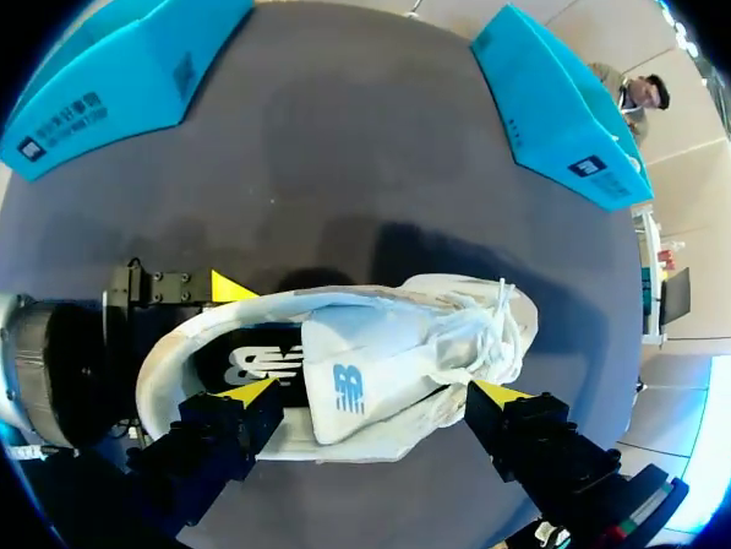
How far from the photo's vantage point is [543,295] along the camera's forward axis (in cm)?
27.1

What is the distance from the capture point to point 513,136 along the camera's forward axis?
28.1cm

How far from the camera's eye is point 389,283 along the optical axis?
8.58 inches

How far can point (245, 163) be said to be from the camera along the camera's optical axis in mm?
197

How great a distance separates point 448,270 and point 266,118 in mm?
233

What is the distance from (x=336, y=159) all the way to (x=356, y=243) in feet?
0.267

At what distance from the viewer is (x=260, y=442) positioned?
71 millimetres

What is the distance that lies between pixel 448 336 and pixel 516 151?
0.301 m

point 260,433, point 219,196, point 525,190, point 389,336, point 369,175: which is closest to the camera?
point 260,433

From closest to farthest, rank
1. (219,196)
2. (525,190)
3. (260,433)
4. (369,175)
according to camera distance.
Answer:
(260,433) → (219,196) → (369,175) → (525,190)

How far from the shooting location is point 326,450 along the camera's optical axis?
0.101 m

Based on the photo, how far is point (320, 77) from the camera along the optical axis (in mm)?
227

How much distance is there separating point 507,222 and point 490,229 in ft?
0.110

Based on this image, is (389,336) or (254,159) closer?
(389,336)

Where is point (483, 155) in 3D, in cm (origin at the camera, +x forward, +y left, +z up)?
(27.1, -14.3, 15.0)

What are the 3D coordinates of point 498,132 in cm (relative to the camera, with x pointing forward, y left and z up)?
(28.9, -18.5, 20.3)

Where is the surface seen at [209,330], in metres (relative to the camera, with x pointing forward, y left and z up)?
(0.101, 0.072, -0.024)

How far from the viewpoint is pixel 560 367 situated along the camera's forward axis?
0.892 ft

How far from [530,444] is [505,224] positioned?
10.36 inches

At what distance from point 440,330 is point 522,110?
1.103 ft

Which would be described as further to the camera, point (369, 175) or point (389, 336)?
point (369, 175)

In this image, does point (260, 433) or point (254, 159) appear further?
point (254, 159)

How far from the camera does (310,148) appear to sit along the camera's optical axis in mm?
214
